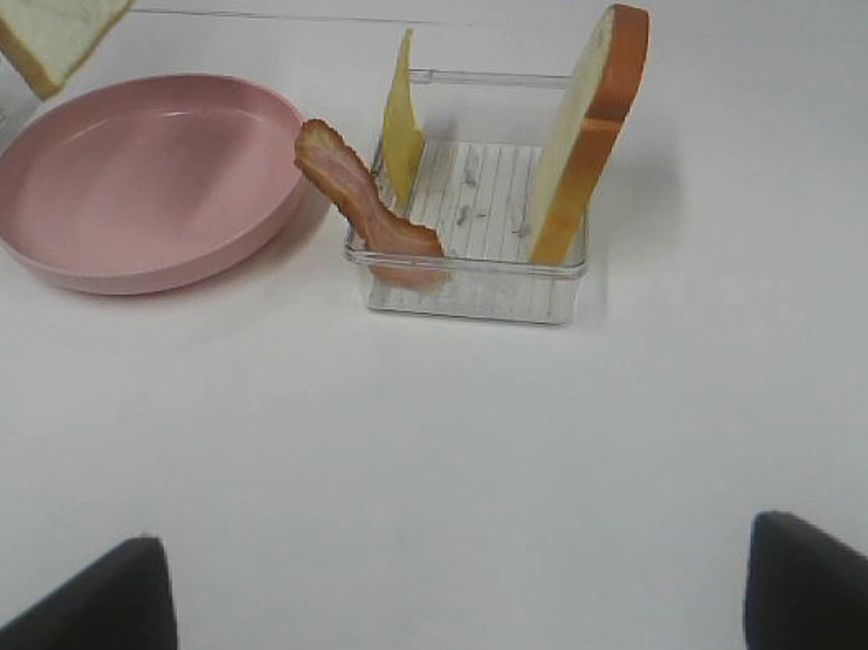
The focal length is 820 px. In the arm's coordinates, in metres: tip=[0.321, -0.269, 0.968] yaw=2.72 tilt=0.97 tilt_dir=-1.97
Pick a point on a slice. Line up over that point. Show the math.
Slice: at (605, 78)
Spot straight below the gripper: below the picture
Gap right in the picture: about 0.078 m
Gap up in the picture: about 0.301 m
Picture right, in the arm's axes = (cos(yaw), sin(yaw)) = (cos(2.72), sin(2.72)) = (-0.912, 0.409)
Picture up, in the arm's axes = (-sin(yaw), cos(yaw)) = (-0.409, -0.912)
Move = gap right * picture right + gap up * picture up = 0.078 * (-0.912, 0.409) + 0.301 * (-0.409, -0.912) = (-0.194, -0.243) m
Target = tip + move = (0.321, -0.269) + (-0.194, -0.243) = (0.127, -0.512) m
Length of the move = sqrt((-0.194)^2 + (-0.243)^2) = 0.311 m
Lined up before the move (within 0.02 m)? 0.311 >= 0.02, so no
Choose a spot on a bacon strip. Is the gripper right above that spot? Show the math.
Bacon strip: at (326, 161)
Spot straight below the gripper: below the picture
Gap right in the picture: about -0.064 m
Gap up in the picture: about 0.296 m
Picture right, in the arm's axes = (cos(yaw), sin(yaw)) = (cos(2.72), sin(2.72)) = (-0.912, 0.409)
Picture up, in the arm's axes = (-sin(yaw), cos(yaw)) = (-0.409, -0.912)
Move = gap right * picture right + gap up * picture up = -0.064 * (-0.912, 0.409) + 0.296 * (-0.409, -0.912) = (-0.063, -0.296) m
Target = tip + move = (0.321, -0.269) + (-0.063, -0.296) = (0.258, -0.565) m
Length of the move = sqrt((-0.063)^2 + (-0.296)^2) = 0.303 m
Lined up (within 0.02 m)? 0.303 >= 0.02, so no
